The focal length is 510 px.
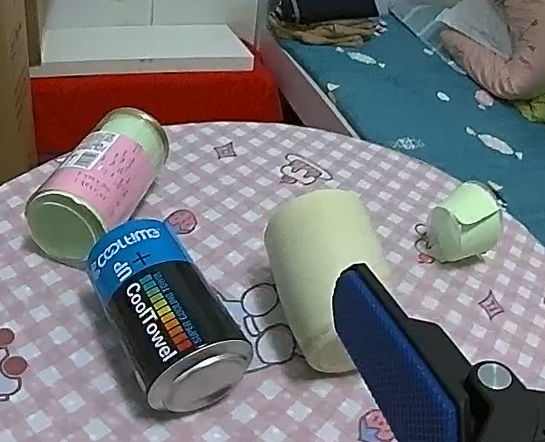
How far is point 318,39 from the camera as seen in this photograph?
5.091 ft

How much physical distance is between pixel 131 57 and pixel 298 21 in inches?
21.24

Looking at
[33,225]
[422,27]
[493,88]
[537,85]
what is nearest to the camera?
[33,225]

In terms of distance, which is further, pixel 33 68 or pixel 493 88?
pixel 493 88

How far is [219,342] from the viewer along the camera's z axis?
10.39 inches

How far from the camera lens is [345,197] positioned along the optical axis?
355 mm

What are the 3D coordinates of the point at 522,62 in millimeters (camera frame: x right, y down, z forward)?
(780, -418, 1371)

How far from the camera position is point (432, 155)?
1163 millimetres

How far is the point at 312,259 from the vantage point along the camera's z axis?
1.071ft

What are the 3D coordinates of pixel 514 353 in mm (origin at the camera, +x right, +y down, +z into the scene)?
(197, 110, 368)

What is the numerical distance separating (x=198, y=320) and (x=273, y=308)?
0.111m

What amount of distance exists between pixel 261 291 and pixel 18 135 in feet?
2.831

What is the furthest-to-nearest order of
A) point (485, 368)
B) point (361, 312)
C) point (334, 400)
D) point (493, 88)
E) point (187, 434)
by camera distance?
point (493, 88) > point (334, 400) > point (187, 434) > point (361, 312) > point (485, 368)

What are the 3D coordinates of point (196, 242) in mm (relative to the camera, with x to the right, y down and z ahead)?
(-61, 17, 414)

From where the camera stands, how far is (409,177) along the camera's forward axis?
0.534 metres

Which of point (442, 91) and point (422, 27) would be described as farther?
point (422, 27)

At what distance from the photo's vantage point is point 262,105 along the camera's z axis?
5.006 ft

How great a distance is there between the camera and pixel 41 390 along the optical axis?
283 millimetres

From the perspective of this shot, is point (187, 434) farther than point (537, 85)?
No

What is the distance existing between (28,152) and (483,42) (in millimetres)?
1420

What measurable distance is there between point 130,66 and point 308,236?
1.226m

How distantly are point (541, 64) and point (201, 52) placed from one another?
105.2 cm

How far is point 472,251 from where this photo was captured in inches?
16.65
